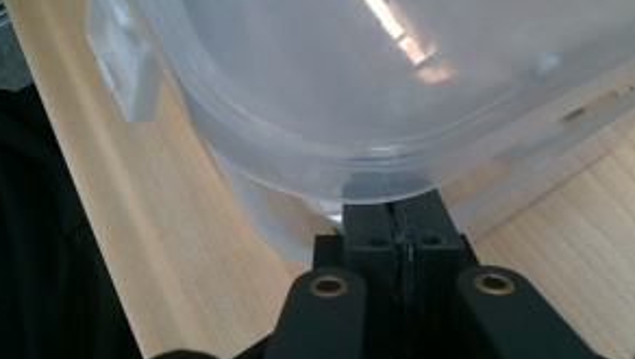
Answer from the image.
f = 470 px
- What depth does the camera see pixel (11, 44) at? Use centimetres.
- Pixel (11, 44) sits about 122.8 cm away.
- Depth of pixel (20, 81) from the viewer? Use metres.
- 1.182 m, roughly.
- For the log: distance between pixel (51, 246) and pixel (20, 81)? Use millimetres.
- About 1097 mm.
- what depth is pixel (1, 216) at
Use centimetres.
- Looks like 28.2 cm.
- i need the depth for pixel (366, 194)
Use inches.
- Roughly 3.8 in from the viewpoint.
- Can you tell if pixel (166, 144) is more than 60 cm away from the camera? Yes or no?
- No
